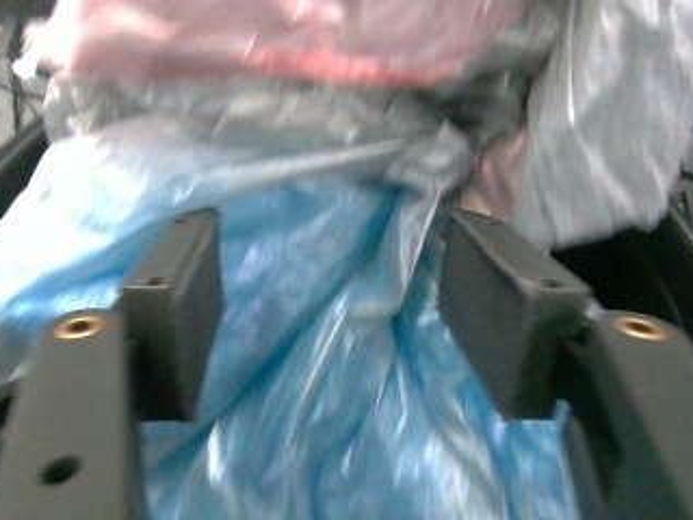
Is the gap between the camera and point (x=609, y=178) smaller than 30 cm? Yep
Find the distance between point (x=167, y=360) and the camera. 7.7 cm
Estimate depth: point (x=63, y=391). 5.8 cm
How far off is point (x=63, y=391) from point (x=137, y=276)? 2.5 cm
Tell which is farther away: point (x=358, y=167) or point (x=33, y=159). Point (x=33, y=159)
